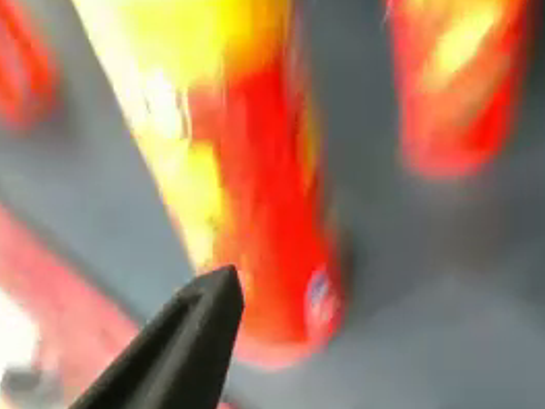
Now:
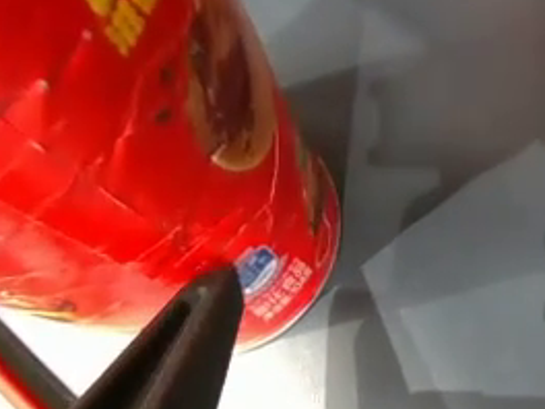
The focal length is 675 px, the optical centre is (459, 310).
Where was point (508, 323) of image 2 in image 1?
[429, 332]
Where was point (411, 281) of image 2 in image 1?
[377, 315]
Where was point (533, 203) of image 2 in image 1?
[440, 277]
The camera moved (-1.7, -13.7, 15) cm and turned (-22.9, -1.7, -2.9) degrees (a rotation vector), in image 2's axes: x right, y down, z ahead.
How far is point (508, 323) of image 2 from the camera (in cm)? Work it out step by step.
In image 1: (429, 332)
Lens distortion: small
With the camera's turn undone = (429, 332) rotated by (22.9, 1.7, 2.9) degrees = (454, 49)
Shift in y = 49 - 323 = -274 px
Pixels from centre = 49 - 310 = -261 px
Depth = (focal length × move down - pixels from centre × move ahead) / shift = (675 × (-13.7) - (-261) × 15) / (-274) = (-9247.5 - (-3915)) / (-274) = -5332.5 / (-274) = 19.5 cm
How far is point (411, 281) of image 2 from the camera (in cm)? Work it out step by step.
In image 1: (377, 315)
Lens distortion: small
With the camera's turn undone = (377, 315) rotated by (22.9, 1.7, 2.9) degrees = (399, 27)
Shift in y = 27 - 281 = -254 px
Pixels from centre = 27 - 310 = -283 px
Depth = (focal length × move down - pixels from centre × move ahead) / shift = (675 × (-13.7) - (-283) × 15) / (-254) = (-9247.5 - (-4245)) / (-254) = -5002.5 / (-254) = 19.7 cm
